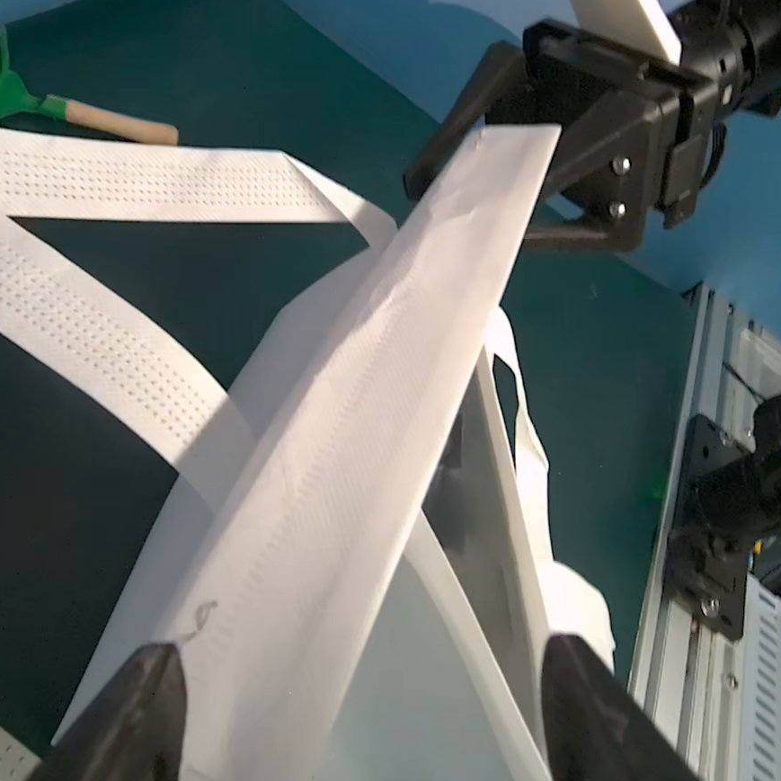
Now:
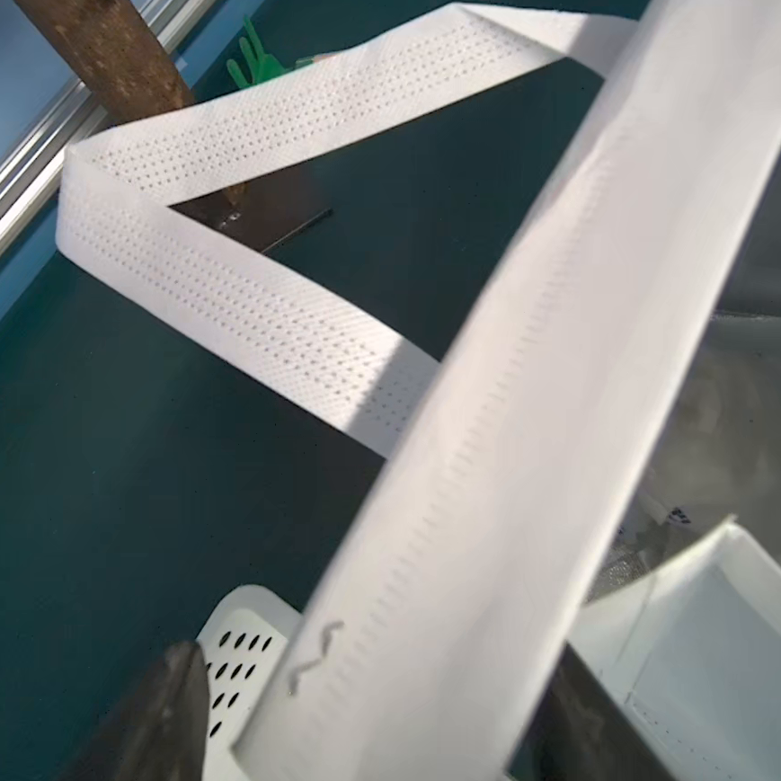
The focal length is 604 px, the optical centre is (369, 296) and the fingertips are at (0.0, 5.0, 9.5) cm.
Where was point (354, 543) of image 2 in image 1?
[221, 542]
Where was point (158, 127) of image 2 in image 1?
out of view
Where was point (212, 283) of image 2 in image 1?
[60, 307]
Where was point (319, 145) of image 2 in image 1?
[144, 212]
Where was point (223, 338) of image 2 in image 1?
[67, 359]
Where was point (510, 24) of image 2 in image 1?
[318, 184]
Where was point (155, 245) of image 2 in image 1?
out of view
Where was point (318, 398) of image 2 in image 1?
[154, 429]
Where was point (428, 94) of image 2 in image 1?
[245, 208]
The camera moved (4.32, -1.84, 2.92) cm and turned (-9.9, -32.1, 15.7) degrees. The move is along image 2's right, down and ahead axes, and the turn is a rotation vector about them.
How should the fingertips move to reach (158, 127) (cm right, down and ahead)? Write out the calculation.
Match in image 1: out of view, so can't triangulate
Estimated depth ≈ 16.6 cm
Right of the camera ≈ -5.8 cm
Down from the camera ≈ -4.4 cm
Offset = (right, down, depth) − fingertips = (-5.8, -4.4, 16.6) − (0.0, 5.0, 9.5) = (-5.8, -9.4, 7.1) cm
Between the fingers? no
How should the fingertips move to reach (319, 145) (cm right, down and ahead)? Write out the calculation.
Match in image 1: (144, 212)
Lens distortion: small
Without the rotation = (144, 212) rotated by (9.9, 32.1, -15.7) degrees = (460, 125)
Shift in x = 460 − 319 = 141 px
Pixels from centre = 460 − 369 = 91 px
Depth = (focal length × move right − pixels from centre × move ahead) ÷ shift = (604 × 4.32 − 91 × 2.92) ÷ 141 = (2609.28 − 265.72) ÷ 141 = 2343.56 ÷ 141 = 16.6 cm
Right of the camera ≈ -1.4 cm
Down from the camera ≈ -3.9 cm
Offset = (right, down, depth) − fingertips = (-1.4, -3.9, 16.6) − (0.0, 5.0, 9.5) = (-1.4, -8.9, 7.1) cm
Between the fingers? no
